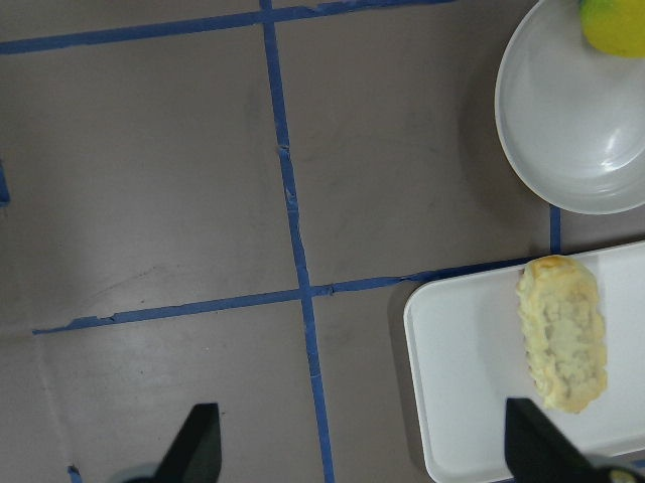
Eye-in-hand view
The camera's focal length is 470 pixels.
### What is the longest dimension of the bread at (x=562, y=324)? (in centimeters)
I'd put the bread at (x=562, y=324) at 15.1 centimeters.

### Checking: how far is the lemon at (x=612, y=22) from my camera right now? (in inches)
Approximately 13.9 inches.

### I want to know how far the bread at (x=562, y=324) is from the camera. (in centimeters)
I'd estimate 40.8 centimeters.

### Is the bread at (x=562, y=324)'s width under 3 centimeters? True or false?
false

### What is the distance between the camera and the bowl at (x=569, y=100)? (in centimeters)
It's about 41.0 centimeters away.

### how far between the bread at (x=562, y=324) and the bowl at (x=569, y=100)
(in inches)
It's about 7.7 inches.

